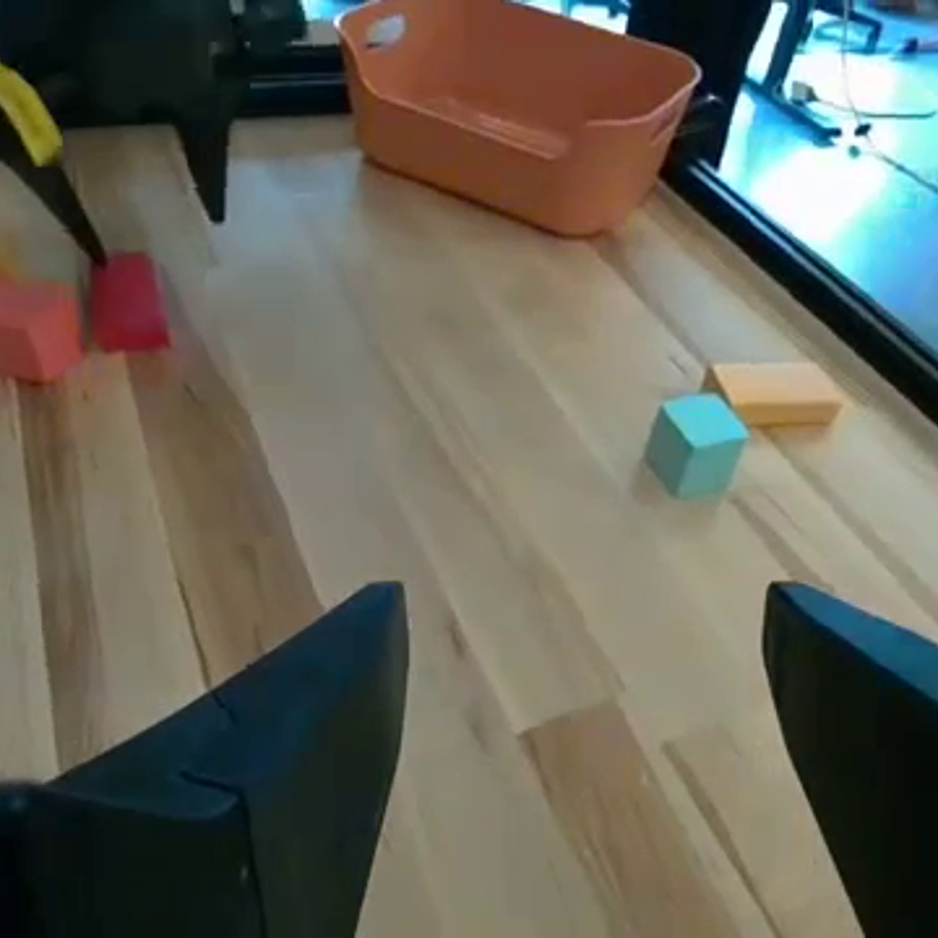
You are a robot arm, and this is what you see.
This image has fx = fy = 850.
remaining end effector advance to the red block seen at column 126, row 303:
29.0 cm
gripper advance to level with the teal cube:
24.1 cm
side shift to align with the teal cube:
6.4 cm to the right
